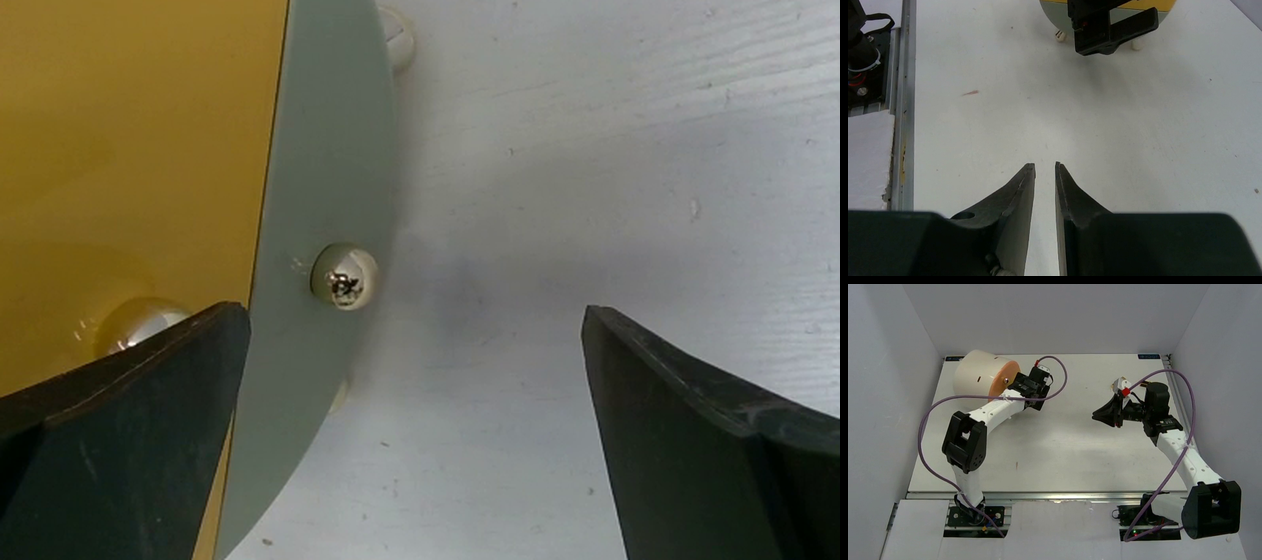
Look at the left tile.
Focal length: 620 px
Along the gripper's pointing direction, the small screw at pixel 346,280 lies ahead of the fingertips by four centimetres.
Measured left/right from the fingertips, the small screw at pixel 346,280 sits two centimetres left.
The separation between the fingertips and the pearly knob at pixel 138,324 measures six centimetres.
